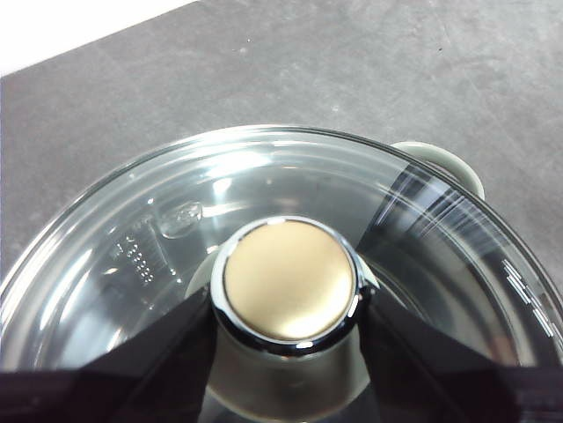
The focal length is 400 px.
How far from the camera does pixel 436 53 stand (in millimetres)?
515

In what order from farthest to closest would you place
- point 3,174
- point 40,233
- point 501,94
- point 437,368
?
1. point 501,94
2. point 3,174
3. point 40,233
4. point 437,368

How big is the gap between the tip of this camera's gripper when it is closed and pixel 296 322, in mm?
31

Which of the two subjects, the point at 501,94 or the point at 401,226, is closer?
the point at 401,226

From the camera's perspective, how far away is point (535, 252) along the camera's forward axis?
350 millimetres

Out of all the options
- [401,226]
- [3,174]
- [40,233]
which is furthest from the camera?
[3,174]

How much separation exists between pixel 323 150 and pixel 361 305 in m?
0.14

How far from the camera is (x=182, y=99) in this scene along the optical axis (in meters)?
0.45

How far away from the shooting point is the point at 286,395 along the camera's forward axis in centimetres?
11.0

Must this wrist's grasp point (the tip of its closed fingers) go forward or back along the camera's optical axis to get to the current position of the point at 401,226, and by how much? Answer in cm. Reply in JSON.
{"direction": "forward", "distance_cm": 9.5}

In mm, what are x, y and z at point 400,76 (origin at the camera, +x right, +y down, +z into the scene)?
(137, -165, 487)

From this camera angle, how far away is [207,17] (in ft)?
1.82

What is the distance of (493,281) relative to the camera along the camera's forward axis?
0.650 feet

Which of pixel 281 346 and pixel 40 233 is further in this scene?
pixel 40 233

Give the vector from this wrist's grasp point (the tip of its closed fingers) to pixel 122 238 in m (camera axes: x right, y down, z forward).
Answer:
(-0.086, -0.013, 0.075)

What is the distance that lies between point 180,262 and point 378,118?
0.30 meters

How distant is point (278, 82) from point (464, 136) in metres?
0.22

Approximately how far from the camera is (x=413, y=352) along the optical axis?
85 mm

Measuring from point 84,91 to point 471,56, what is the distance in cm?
47.4

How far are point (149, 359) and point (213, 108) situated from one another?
395 millimetres

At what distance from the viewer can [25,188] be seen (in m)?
0.38

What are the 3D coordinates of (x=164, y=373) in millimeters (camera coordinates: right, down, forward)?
(-26, 33, 83)

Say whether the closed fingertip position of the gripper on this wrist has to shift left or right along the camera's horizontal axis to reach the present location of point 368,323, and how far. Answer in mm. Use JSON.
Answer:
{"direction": "right", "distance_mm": 22}

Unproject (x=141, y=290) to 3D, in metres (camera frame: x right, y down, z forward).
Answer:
(-0.079, 0.042, 0.215)

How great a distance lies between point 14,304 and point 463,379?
0.18 meters

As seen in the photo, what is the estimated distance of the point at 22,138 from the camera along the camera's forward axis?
16.44 inches

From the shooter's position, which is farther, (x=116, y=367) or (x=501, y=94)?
(x=501, y=94)
